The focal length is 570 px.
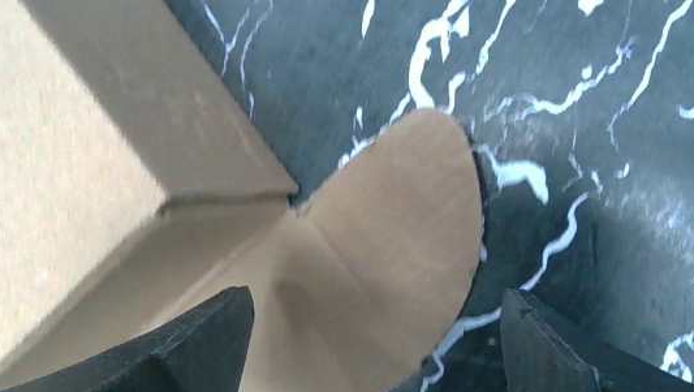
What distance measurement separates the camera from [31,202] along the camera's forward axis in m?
0.121

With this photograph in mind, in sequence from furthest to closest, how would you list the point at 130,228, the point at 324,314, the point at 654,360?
the point at 324,314
the point at 654,360
the point at 130,228

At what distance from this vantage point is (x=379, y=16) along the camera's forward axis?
160 mm

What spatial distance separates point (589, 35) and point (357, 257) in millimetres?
86

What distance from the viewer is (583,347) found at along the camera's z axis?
0.094 m

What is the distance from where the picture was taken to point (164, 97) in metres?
0.140

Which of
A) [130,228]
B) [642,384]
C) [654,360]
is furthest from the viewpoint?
[654,360]

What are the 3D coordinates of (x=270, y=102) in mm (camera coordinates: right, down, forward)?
(-22, -27, 172)

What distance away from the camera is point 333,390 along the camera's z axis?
0.167m

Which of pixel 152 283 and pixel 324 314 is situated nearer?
pixel 152 283

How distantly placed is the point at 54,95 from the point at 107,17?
35 mm

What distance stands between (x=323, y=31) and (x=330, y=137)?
30 mm

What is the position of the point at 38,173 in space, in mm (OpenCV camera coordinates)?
(-62, -4, 120)

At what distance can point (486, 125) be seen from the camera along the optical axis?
0.494 ft

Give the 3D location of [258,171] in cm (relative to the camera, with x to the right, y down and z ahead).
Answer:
(-2.3, -0.6, 15.4)

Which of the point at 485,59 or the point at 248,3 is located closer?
the point at 485,59

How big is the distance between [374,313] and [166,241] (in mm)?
64

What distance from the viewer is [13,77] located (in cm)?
12.2

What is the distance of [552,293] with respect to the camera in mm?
145

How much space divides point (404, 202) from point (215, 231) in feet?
0.169

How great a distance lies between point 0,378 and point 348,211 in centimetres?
9.2

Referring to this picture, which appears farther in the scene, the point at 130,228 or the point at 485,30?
the point at 485,30

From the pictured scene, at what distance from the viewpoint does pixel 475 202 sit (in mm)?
152
